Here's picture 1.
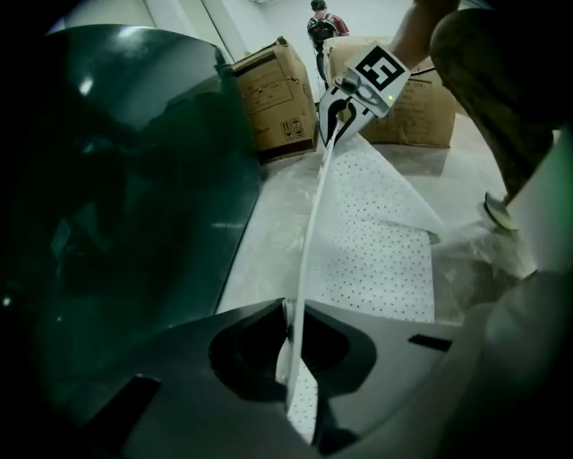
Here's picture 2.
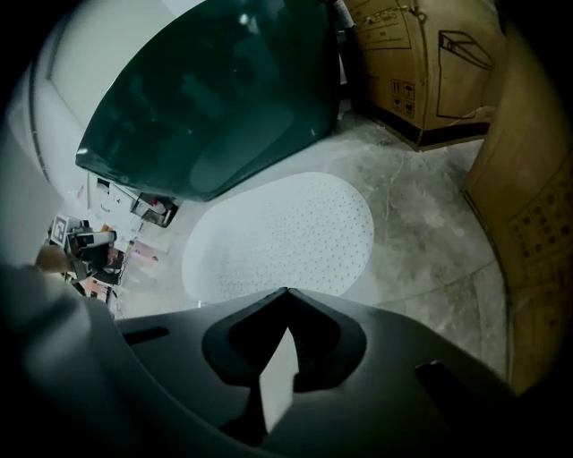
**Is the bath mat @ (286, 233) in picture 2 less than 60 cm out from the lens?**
yes

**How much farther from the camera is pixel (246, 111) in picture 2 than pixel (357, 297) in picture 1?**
12.4 cm

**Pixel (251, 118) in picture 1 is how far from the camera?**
roughly 59.0 cm

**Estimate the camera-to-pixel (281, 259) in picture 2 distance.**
roughly 35.2 cm

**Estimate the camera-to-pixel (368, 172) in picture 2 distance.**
roughly 36.2 cm

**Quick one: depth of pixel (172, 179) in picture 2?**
roughly 43.2 cm

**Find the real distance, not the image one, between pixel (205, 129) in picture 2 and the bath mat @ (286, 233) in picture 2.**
roughly 40.7 cm

